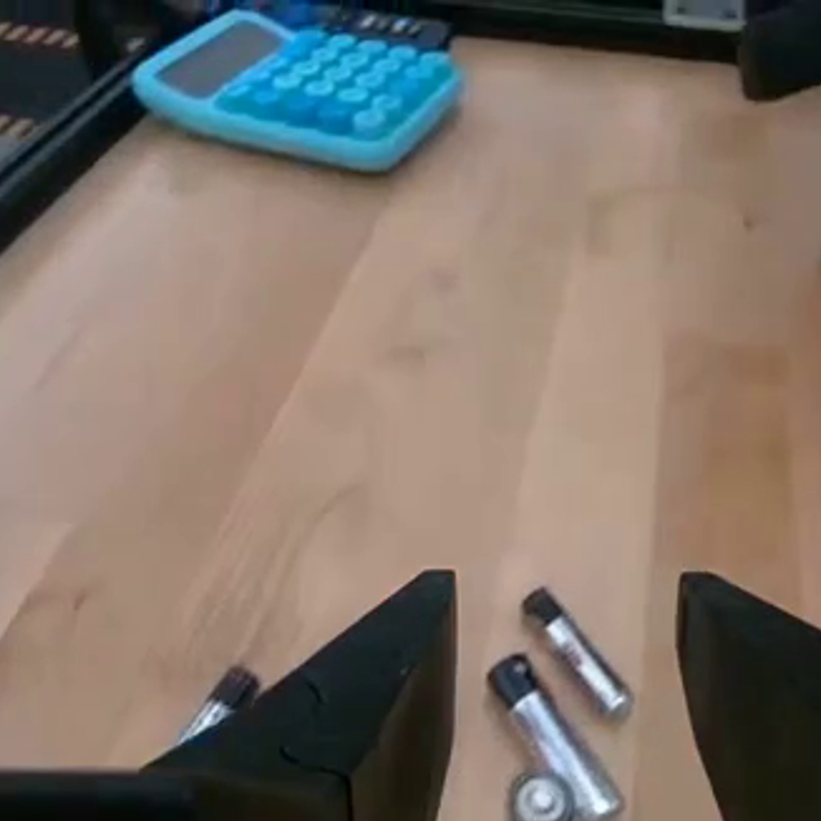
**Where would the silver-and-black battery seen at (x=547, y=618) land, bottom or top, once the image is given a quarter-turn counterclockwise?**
Top.

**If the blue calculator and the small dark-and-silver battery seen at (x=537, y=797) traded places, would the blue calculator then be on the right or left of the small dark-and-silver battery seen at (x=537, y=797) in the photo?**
Right.

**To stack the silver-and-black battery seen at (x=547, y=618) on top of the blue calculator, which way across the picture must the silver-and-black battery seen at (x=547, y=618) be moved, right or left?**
Left.

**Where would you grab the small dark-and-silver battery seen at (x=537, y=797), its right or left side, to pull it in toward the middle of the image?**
Left.

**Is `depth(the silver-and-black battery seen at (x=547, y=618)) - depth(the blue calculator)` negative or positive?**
Negative.

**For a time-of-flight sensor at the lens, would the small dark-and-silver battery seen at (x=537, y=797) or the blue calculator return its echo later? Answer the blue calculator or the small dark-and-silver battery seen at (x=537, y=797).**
The blue calculator.

